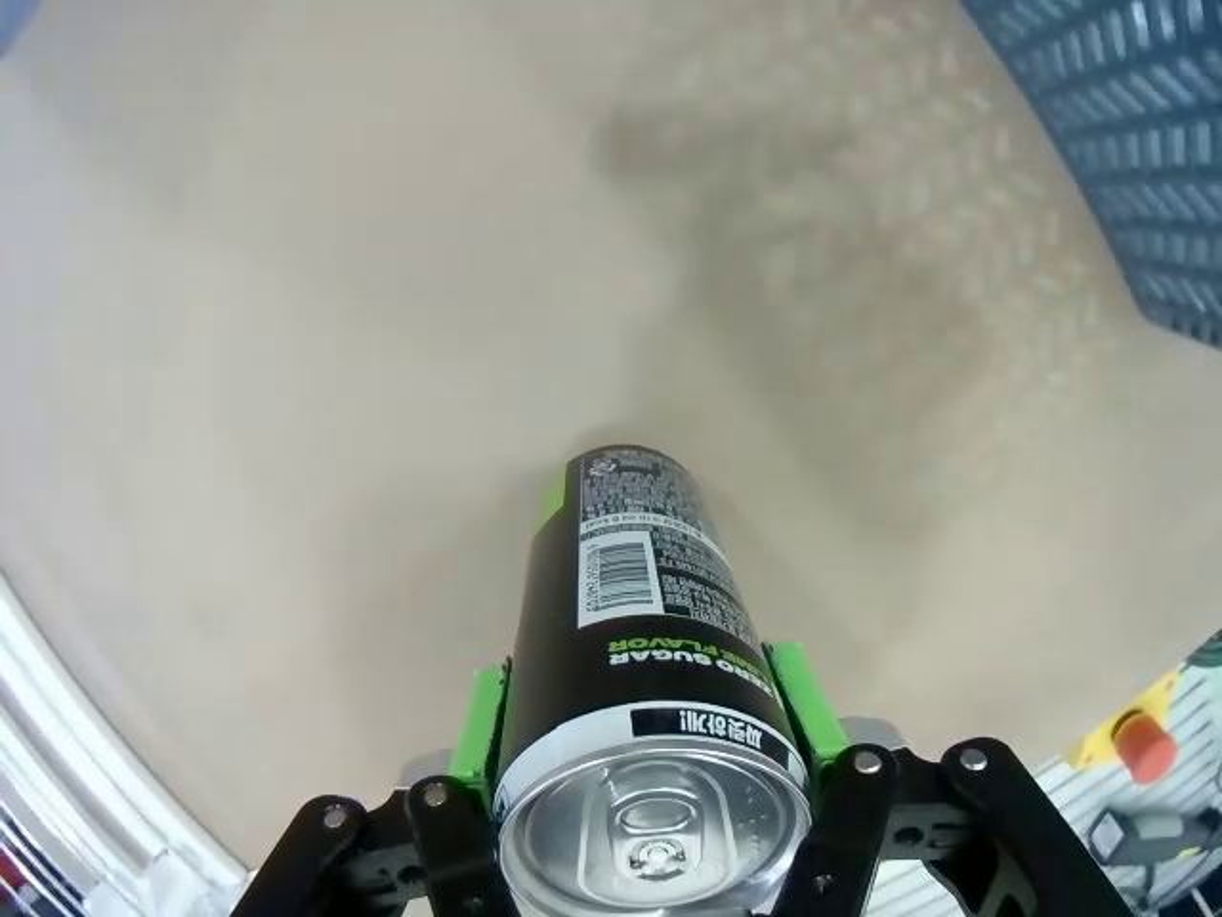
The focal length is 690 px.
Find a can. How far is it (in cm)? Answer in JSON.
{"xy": [652, 772], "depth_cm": 9.5}
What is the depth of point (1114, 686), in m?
0.254
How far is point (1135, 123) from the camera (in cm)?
14.2
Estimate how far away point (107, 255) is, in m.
0.225
